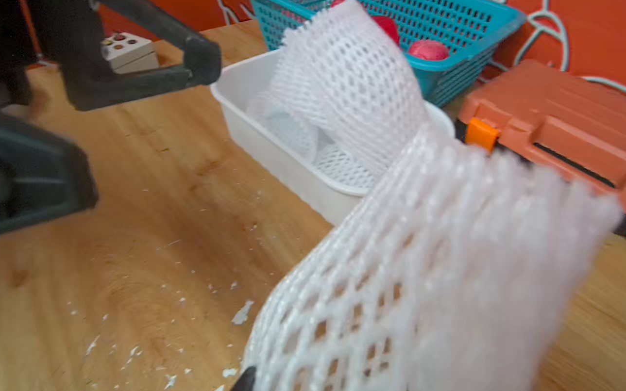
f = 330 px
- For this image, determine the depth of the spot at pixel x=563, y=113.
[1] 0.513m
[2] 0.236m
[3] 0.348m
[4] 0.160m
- [3]
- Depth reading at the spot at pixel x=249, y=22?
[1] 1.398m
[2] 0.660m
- [2]
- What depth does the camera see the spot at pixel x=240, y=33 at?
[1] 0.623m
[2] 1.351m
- [1]
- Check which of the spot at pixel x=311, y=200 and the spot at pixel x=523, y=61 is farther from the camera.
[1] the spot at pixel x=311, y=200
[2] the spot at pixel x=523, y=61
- [2]
